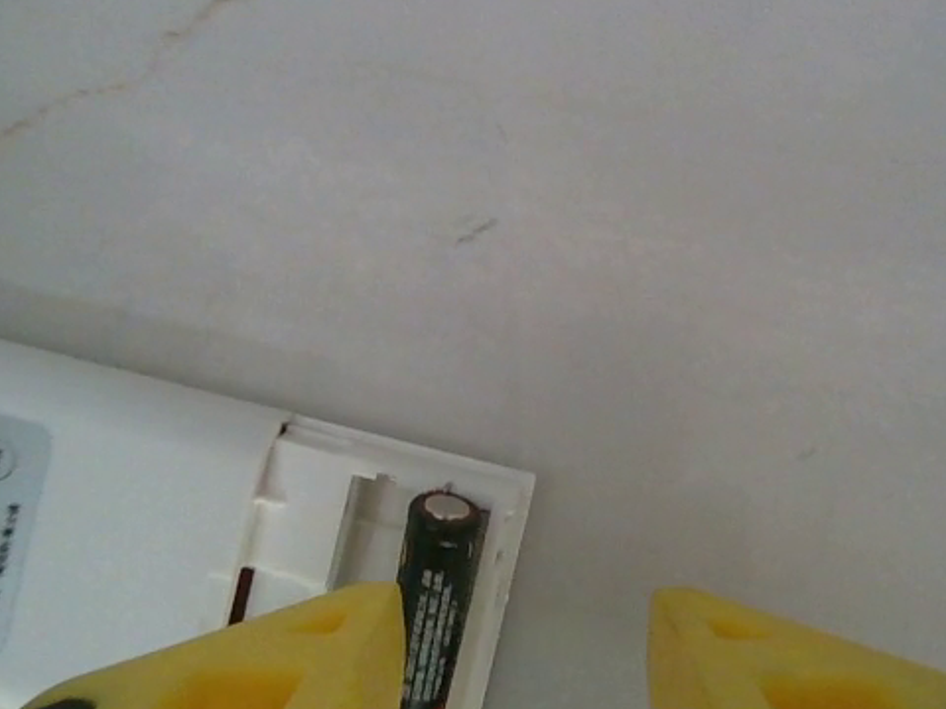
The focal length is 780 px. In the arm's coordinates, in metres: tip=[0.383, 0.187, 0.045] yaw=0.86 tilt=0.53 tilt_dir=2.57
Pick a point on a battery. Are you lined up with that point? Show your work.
Battery: pixel (444, 522)
Going straight down, the gripper lands at: (541, 567)
Error right in the picture ≈ -0.013 m
Error up in the picture ≈ 0.010 m
Picture right, in the arm's axes = (cos(yaw), sin(yaw)) = (cos(0.86), sin(0.86)) = (0.652, 0.758)
Picture up, in the arm's axes = (-sin(yaw), cos(yaw)) = (-0.758, 0.652)
Move = error right · picture right + error up · picture up = -0.013 · (0.652, 0.758) + 0.010 · (-0.758, 0.652) = (-0.016, -0.003) m
Goal = tip + move = (0.383, 0.187) + (-0.016, -0.003) = (0.367, 0.184) m
Distance to move = √((-0.016)² + (-0.003)²) = 0.016 m
Lined up (within 0.02 m)? 0.016 < 0.02, so yes
